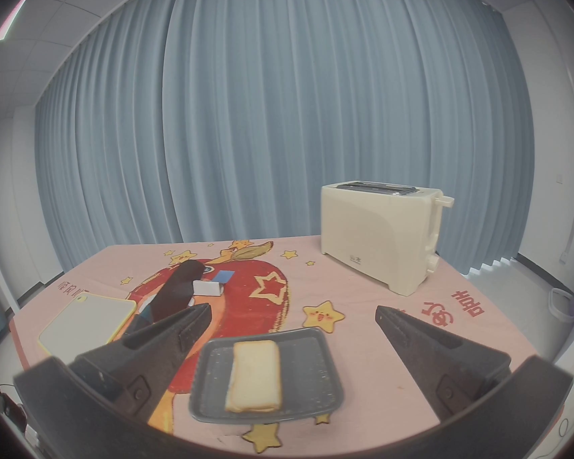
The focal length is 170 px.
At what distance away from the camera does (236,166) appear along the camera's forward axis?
0.93m

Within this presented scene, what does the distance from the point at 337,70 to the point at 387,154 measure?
0.56 metres

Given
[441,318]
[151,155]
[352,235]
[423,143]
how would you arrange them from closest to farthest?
[441,318] → [352,235] → [423,143] → [151,155]

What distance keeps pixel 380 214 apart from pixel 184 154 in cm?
111.3

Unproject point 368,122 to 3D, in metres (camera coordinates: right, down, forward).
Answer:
(0.459, -0.604, 0.825)

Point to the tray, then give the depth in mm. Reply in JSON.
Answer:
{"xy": [309, 354], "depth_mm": 183}

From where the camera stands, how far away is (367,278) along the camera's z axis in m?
0.30

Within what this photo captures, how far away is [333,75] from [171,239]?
55.74 inches

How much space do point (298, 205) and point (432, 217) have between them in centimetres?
80.3

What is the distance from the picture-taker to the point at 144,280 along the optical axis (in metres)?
0.36

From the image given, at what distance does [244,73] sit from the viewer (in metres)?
0.74

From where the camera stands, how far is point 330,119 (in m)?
0.83

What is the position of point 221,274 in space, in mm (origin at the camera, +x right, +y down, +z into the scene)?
(-145, 100, 371)

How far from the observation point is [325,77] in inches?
29.21

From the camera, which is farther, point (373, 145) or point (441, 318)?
point (373, 145)

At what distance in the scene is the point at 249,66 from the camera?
726 mm

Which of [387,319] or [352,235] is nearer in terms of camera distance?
[387,319]

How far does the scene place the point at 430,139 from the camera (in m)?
0.80
